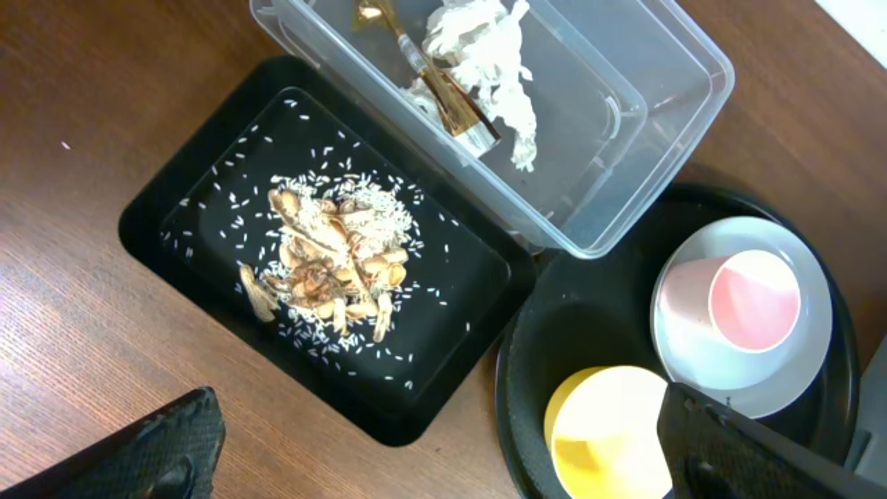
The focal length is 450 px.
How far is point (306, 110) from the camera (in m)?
0.369
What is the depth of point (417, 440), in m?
0.347
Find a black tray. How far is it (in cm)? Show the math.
Location: (254, 143)
Endpoints: (192, 138), (476, 362)
Span in pixels = √((476 − 192)² + (362 − 138)²) = 362 px
True span ≈ 27.9 cm
Distance = focal length × true span / span in pixels = 450 × 27.9 / 362 = 34.7 cm
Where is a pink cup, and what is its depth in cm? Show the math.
Location: (731, 295)
Endpoints: (717, 340), (746, 252)
Span in pixels = √((746 − 717)² + (340 − 252)²) = 93 px
True span ≈ 7.0 cm
Distance = focal length × true span / span in pixels = 450 × 7.0 / 93 = 33.9 cm
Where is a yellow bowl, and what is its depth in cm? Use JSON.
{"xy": [602, 413], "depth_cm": 40.5}
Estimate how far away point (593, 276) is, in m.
0.410
